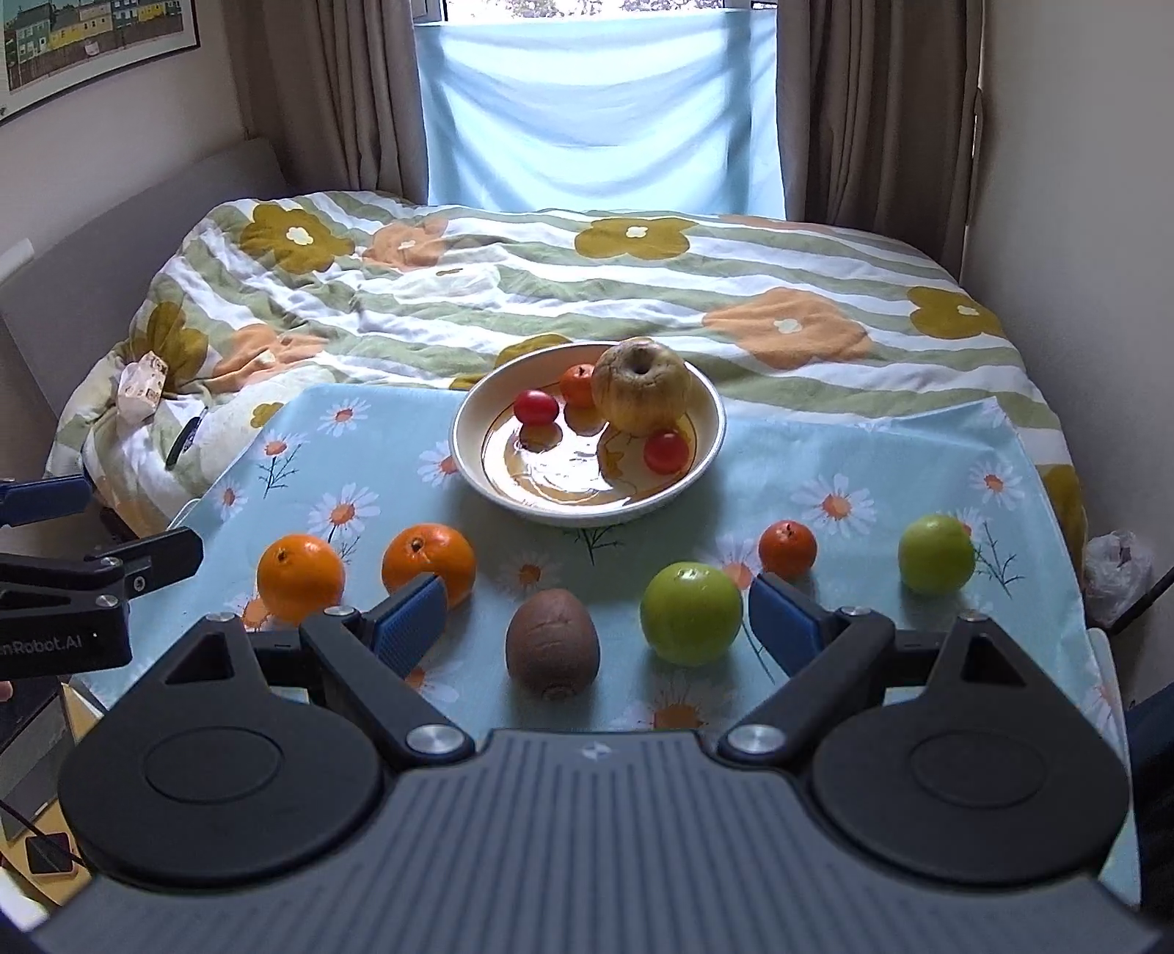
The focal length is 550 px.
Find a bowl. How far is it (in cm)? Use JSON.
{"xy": [572, 472], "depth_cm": 39.3}
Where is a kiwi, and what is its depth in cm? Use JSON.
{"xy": [552, 641], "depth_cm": 26.3}
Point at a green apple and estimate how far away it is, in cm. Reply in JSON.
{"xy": [690, 607], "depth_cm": 26.2}
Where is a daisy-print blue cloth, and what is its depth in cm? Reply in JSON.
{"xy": [352, 465], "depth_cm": 42.5}
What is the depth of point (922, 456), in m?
0.384
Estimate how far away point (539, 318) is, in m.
0.958
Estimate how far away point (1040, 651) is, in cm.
24.5
